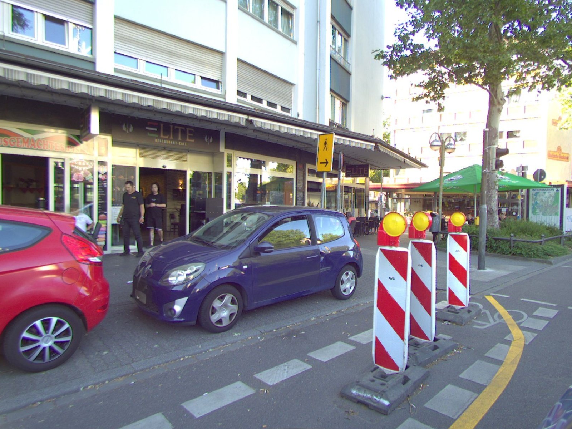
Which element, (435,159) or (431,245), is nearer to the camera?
(431,245)

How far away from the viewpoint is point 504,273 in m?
8.00

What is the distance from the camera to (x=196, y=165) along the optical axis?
11.1m

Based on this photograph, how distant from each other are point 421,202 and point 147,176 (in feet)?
107

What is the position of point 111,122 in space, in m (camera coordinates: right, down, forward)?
(-4.29, -2.18, 8.81)

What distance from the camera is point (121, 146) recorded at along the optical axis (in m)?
9.69

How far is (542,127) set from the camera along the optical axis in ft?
92.6

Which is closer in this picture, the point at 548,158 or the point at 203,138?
the point at 203,138

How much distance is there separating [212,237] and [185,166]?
6.53 metres

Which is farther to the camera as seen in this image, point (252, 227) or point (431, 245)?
point (252, 227)

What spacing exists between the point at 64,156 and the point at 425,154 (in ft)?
102

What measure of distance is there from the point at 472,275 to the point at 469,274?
0.17 feet

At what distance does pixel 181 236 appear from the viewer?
521cm

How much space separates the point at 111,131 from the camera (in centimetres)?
883

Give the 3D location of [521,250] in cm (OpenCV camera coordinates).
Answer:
(692, 101, 1026)

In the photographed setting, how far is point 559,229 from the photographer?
13.2m

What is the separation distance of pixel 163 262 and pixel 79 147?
5.62 meters

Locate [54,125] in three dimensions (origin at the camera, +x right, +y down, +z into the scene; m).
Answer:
(-5.16, -1.91, 8.06)

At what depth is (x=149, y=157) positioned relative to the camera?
10153 millimetres

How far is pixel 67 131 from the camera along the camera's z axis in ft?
27.1

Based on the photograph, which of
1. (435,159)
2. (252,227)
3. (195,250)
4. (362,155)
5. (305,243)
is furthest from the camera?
(435,159)

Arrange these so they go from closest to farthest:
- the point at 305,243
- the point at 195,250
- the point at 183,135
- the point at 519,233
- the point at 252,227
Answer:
the point at 195,250 < the point at 252,227 < the point at 305,243 < the point at 183,135 < the point at 519,233

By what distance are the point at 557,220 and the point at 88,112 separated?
57.1ft
